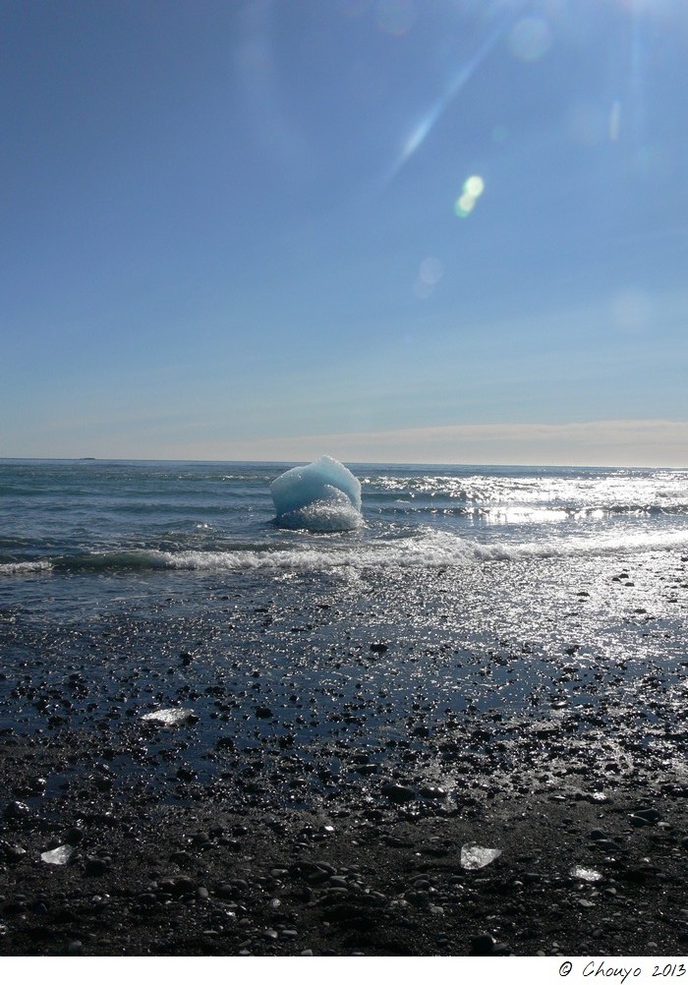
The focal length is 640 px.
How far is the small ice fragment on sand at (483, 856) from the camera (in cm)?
427.5
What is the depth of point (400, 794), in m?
5.16
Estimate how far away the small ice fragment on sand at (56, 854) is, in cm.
423.8
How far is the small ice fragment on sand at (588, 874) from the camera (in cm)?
405.5
